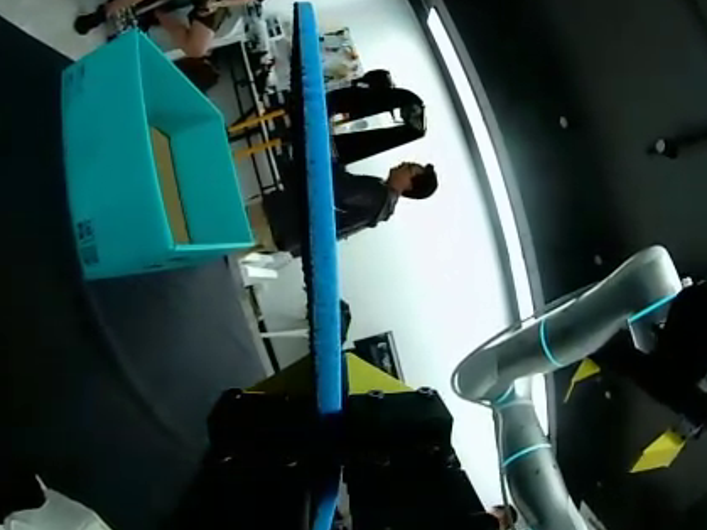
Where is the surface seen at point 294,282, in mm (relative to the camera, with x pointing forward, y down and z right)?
(3251, 168, -540)

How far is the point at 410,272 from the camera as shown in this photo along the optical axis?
10.853 feet

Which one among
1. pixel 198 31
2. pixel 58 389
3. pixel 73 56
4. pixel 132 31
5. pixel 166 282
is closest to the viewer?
pixel 58 389

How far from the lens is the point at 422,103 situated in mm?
2189

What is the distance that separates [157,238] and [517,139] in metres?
3.214

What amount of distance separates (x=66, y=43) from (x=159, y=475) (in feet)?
6.518

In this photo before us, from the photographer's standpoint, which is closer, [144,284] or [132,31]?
[132,31]

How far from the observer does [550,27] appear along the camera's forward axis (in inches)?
86.94

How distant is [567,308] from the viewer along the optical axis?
0.517m

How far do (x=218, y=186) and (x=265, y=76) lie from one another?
2498 mm

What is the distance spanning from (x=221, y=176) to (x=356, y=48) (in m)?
3.153

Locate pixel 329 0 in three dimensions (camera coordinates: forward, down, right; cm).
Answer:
(290.2, -267.1, -20.9)

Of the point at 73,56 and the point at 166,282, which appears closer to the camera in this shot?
the point at 166,282

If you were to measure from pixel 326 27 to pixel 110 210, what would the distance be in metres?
3.621

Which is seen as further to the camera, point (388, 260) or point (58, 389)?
point (388, 260)

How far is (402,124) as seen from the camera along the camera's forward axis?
240.1cm

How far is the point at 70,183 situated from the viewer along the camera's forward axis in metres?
0.327

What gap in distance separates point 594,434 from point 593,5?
4.178 meters

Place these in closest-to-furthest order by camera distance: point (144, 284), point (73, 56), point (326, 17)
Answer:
point (144, 284)
point (73, 56)
point (326, 17)

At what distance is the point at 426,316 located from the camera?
334.4 cm

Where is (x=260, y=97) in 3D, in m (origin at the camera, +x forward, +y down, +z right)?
(2.661, -1.387, -0.770)

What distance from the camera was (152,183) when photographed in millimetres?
330

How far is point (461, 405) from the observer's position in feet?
11.169
